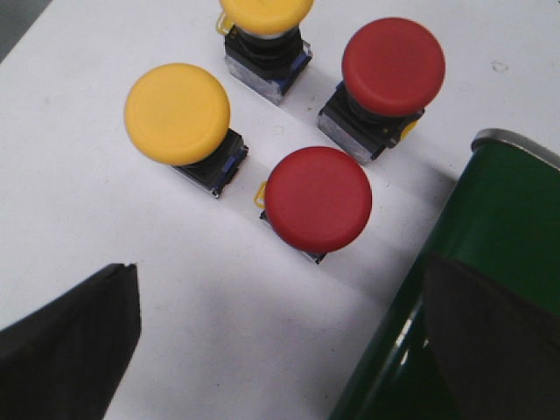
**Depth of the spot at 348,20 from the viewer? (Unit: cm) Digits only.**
24.7

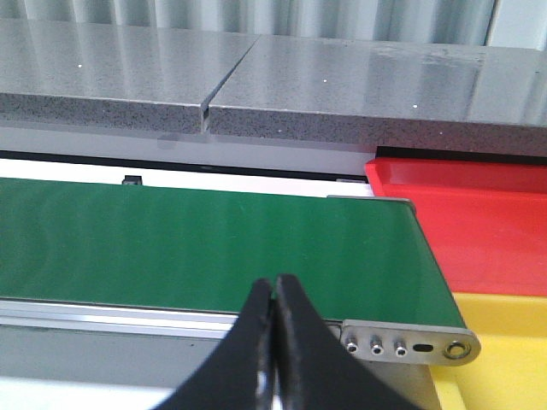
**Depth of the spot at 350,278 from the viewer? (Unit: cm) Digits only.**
28.5

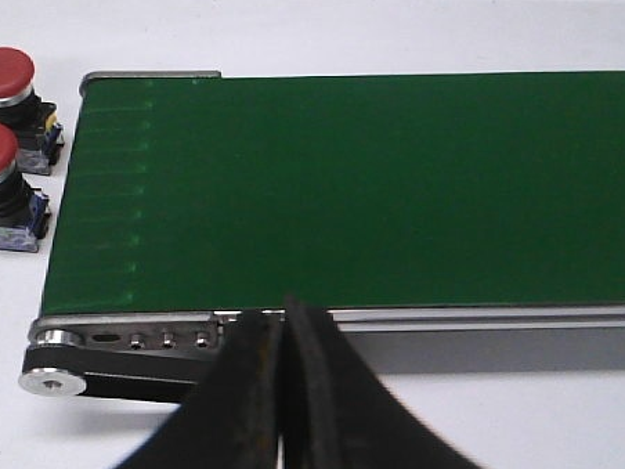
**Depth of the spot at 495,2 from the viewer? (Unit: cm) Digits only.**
54.3

